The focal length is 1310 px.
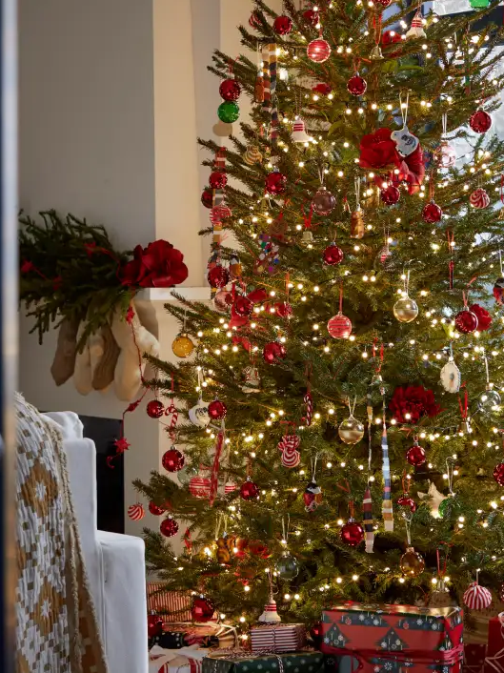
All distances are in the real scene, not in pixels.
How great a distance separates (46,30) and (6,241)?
4.43 metres

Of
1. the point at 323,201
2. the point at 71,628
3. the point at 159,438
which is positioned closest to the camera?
the point at 71,628

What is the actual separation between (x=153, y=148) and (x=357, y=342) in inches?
66.8

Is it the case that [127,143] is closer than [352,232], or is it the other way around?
[352,232]

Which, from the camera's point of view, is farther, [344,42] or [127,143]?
[127,143]

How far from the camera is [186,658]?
11.6 ft

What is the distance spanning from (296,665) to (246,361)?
85 cm

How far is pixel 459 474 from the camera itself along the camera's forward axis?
3.68 meters

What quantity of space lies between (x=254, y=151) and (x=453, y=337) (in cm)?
77

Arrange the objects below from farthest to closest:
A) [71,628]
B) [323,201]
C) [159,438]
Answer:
1. [159,438]
2. [323,201]
3. [71,628]

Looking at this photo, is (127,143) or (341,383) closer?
(341,383)

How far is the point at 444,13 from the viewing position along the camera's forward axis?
476 cm

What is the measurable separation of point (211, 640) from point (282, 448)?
0.69 meters

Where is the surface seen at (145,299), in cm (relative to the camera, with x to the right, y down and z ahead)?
(-39, -13, 481)

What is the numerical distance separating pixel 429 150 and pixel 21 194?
98.2 inches

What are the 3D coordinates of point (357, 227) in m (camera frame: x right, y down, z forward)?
(0.28, -0.29, 3.43)

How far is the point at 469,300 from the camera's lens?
12.1ft

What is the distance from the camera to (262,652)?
11.4 feet

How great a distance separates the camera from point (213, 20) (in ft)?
16.0

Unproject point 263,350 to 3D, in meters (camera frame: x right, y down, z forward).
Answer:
(0.03, 0.04, 3.63)

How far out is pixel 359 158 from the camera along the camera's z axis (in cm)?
346

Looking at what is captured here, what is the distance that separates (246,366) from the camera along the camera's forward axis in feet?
12.3

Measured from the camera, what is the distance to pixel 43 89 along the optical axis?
5.45 meters
